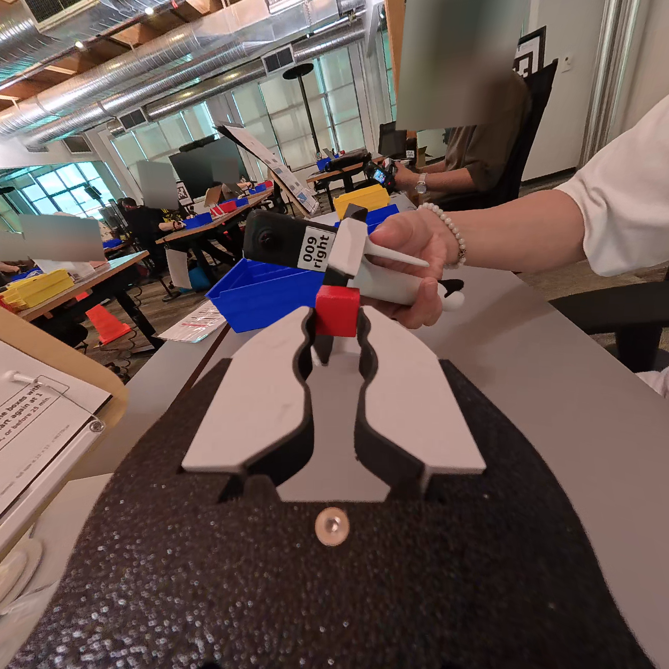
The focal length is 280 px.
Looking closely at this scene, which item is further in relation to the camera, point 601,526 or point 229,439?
point 601,526

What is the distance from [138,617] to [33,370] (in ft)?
1.235

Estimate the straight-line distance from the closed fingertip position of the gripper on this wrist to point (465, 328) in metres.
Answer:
0.332

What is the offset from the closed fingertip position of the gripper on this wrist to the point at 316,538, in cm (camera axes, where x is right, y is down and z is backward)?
(-0.3, 4.6, 9.5)

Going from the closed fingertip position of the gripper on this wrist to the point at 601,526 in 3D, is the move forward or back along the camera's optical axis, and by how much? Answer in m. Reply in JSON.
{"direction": "forward", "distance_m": 0.055}

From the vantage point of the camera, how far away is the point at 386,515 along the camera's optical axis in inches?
1.98

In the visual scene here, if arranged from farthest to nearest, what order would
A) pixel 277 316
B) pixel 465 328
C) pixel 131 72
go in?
pixel 131 72 → pixel 277 316 → pixel 465 328

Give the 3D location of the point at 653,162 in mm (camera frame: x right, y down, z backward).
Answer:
(292, -158, -257)

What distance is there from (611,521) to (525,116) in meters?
1.211

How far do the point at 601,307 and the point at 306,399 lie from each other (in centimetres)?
55.4

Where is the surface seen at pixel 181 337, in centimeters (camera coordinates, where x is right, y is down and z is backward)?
(-36.6, 0.8, -67.1)

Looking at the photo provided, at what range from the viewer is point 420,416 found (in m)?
0.074

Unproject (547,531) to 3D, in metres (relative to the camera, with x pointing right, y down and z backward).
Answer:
(0.039, 0.036, -0.052)

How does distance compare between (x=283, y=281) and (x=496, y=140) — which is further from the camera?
(x=496, y=140)

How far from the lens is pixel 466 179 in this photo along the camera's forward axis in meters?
1.041

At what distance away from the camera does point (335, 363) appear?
16.95 inches

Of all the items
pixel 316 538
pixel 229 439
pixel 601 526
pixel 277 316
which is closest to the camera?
pixel 316 538

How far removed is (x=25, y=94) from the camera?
178.73 inches

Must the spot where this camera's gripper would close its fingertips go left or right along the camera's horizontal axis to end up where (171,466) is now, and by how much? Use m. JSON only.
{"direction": "left", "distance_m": 0.036}

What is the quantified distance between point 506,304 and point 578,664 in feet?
1.529

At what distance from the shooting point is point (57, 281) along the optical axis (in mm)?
1533

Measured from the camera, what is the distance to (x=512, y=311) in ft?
1.362

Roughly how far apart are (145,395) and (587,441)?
618 millimetres

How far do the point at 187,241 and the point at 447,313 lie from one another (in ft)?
11.448

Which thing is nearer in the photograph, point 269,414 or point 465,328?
point 269,414

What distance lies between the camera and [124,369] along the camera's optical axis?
2.307 metres

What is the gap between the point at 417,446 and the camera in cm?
6.6
